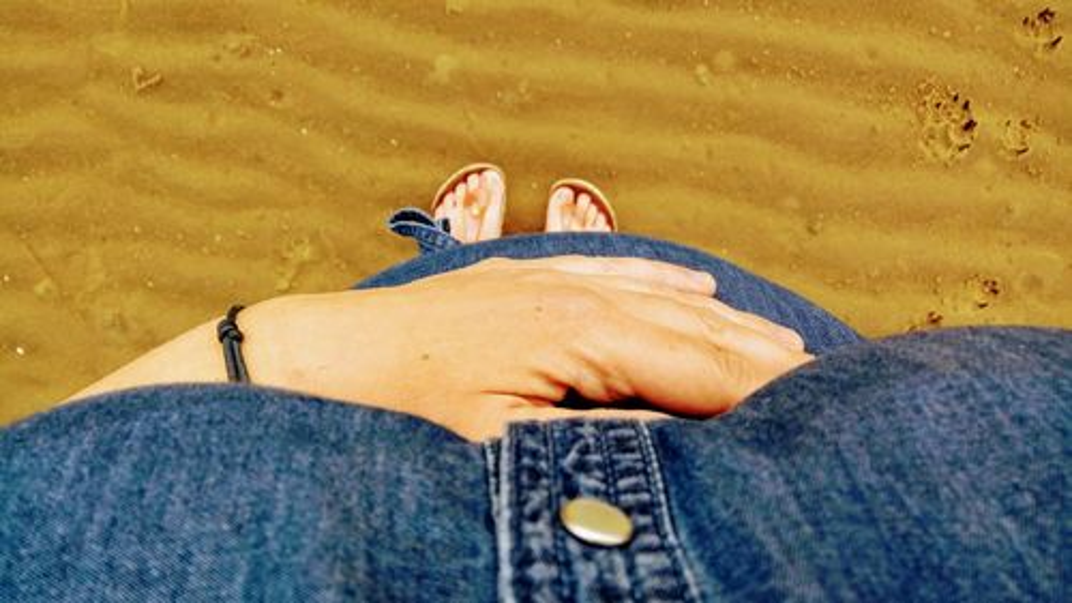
how wide is the flip flop at 466,177, more than 0.18 m? (yes/no)
Answer:
No
Please tell me the depth of the flip flop at 466,177 as seen from the camera. Reply in plain English.
Answer:
It's roughly 1.73 m from the lens.
